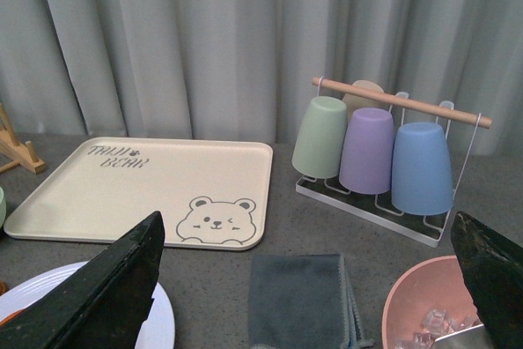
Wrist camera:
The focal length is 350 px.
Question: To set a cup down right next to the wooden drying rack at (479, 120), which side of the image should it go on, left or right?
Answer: right

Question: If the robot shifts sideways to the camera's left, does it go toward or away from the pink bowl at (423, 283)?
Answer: away from

